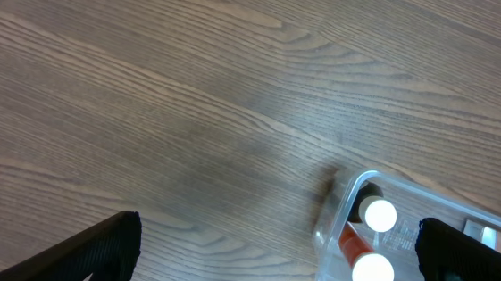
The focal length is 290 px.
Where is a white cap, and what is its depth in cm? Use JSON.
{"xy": [372, 270], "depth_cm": 23.7}
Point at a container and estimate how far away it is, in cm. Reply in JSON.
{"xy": [418, 203], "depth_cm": 38.3}
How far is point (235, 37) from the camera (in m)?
0.371
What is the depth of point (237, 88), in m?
0.370
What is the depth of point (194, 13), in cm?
36.8
